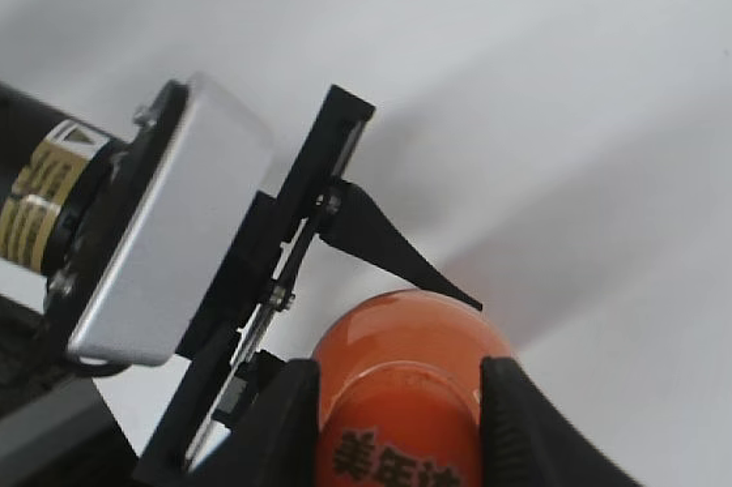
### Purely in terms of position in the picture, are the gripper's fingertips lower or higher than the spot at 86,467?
higher

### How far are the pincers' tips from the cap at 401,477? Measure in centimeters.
1.5

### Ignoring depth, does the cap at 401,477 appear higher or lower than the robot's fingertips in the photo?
lower

